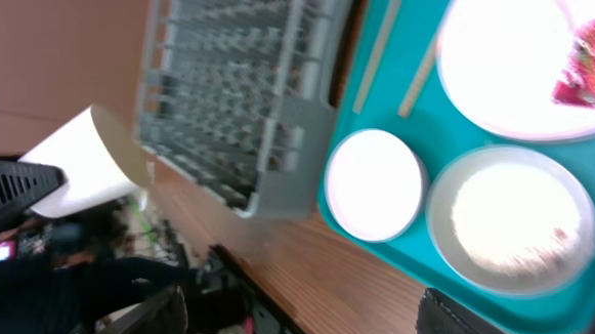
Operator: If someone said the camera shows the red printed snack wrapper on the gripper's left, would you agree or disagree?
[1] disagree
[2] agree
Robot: 1
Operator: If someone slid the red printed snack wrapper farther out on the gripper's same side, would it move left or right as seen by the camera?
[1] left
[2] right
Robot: 2
